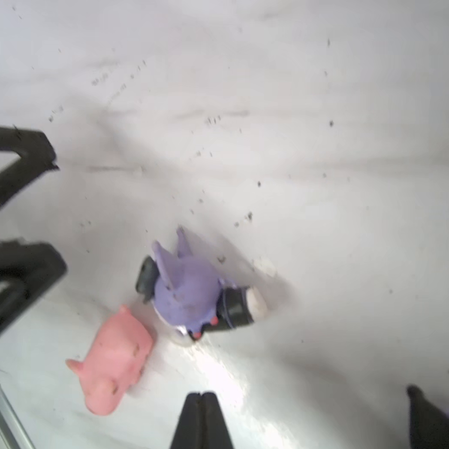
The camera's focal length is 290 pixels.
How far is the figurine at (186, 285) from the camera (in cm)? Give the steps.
Physical size ≈ 4.6 cm
Edges: (154, 259), (237, 327)
Apparent size = √((237 − 154)² + (327 − 259)²) = 107 px
Depth = focal length × physical size / apparent size = 290 × 4.6 / 107 = 12.5 cm
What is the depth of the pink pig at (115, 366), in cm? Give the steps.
Physical size ≈ 3.0 cm
Edges: (92, 343), (133, 384)
Apparent size = √((133 − 92)² + (384 − 343)²) = 58 px
Depth = focal length × physical size / apparent size = 290 × 3.0 / 58 = 15.0 cm
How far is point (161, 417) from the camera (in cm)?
15.7
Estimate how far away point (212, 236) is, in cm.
15.6
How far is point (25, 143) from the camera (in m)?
0.134
